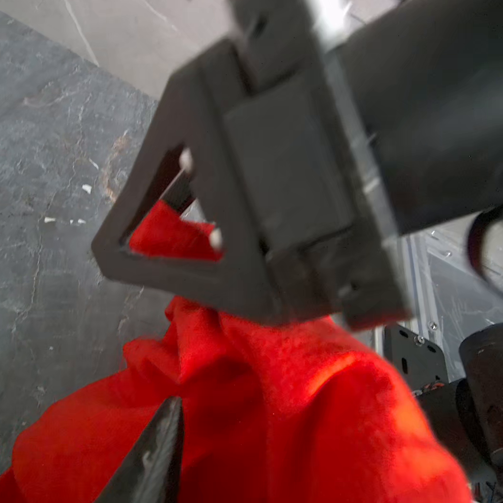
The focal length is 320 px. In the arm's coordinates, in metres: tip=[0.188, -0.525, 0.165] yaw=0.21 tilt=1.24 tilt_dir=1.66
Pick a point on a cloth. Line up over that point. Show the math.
Cloth: at (312, 450)
Spot straight below the gripper: (155, 496)
Offset right in the image: about 0.010 m
Offset up in the image: about -0.010 m (measured in the arm's xy plane; from this camera angle, the point appears above the landing spot)
Image right, in the arm's axes = (cos(yaw), sin(yaw)) = (cos(0.21), sin(0.21)) = (0.978, 0.208)
Image up, in the arm's axes = (-sin(yaw), cos(yaw)) = (-0.208, 0.978)
Move = offset right * image right + offset up * image up = 0.010 * (0.978, 0.208) + (-0.010) * (-0.208, 0.978) = (0.012, -0.008) m
Goal = tip + move = (0.188, -0.525) + (0.012, -0.008) = (0.200, -0.533) m
Distance to move = sqrt(0.012^2 + (-0.008)^2) = 0.014 m
Lined up to begin with (within 0.02 m)? 0.014 < 0.02, so yes
